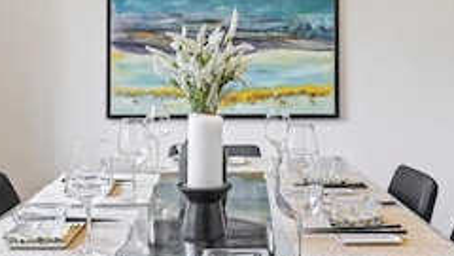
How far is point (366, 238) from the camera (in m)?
1.623
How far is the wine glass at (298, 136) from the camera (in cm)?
206.2
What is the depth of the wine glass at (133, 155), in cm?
208.0
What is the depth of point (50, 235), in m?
1.564
